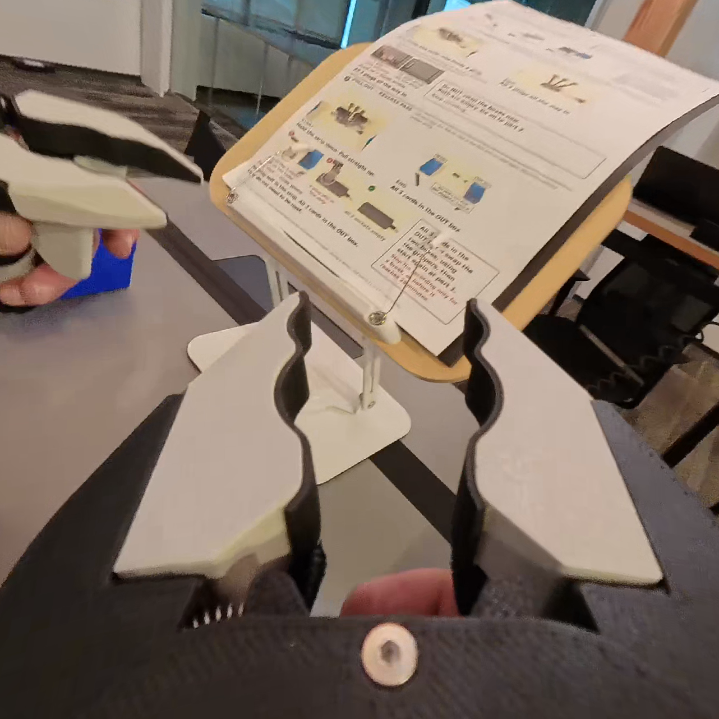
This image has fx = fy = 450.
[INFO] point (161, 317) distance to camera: 21.0 in
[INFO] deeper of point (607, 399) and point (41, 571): point (607, 399)
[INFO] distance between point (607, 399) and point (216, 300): 62.3 in
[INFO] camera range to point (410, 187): 14.8 in
